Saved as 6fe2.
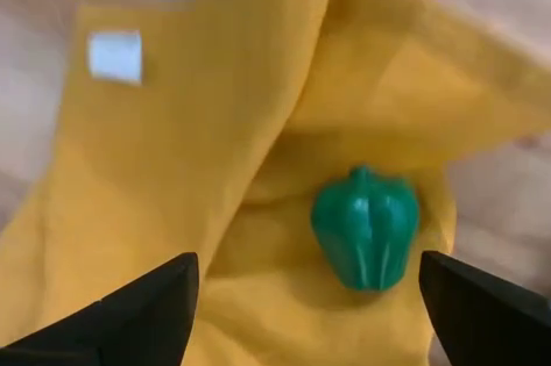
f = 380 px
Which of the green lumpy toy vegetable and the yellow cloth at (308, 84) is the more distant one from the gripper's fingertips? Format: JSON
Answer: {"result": "yellow cloth"}
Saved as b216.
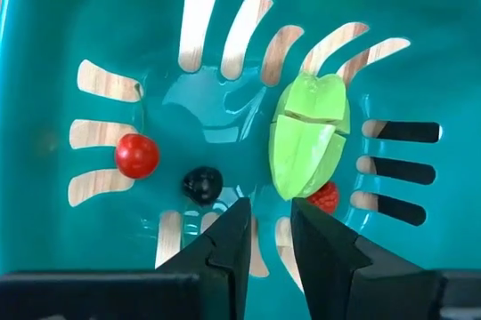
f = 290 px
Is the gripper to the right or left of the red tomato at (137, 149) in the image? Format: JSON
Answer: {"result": "right"}
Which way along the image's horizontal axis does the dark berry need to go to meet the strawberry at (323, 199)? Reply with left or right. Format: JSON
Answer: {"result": "right"}
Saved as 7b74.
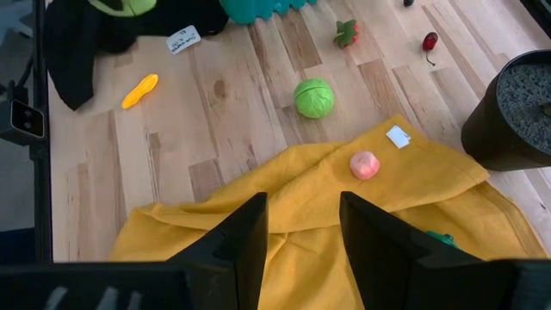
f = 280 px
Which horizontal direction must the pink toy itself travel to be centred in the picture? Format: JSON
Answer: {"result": "left"}
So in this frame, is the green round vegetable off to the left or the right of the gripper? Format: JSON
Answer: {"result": "right"}
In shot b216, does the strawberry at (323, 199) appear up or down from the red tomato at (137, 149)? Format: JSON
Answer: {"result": "down"}
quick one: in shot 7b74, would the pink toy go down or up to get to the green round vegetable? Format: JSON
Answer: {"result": "up"}
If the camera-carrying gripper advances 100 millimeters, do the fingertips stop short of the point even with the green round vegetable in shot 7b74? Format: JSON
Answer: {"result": true}
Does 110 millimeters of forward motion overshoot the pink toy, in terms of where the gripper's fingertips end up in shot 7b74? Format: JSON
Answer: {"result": false}
